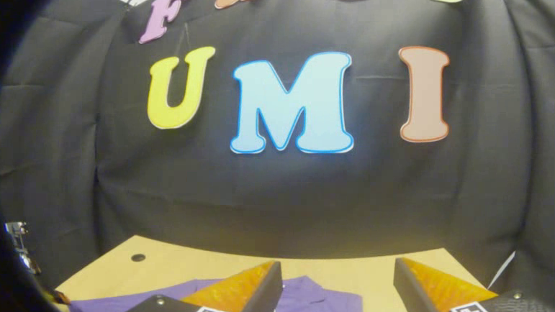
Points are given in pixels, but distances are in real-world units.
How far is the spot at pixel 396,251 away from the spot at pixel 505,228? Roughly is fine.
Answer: Approx. 376 mm
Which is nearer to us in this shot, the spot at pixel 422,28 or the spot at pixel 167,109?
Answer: The spot at pixel 422,28
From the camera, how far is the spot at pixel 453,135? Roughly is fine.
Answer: Approx. 509 mm
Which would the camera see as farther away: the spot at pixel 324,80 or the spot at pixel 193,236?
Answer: The spot at pixel 193,236
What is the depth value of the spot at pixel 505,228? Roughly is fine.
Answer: Approx. 407 mm
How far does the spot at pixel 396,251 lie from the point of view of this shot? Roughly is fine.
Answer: Approx. 578 mm
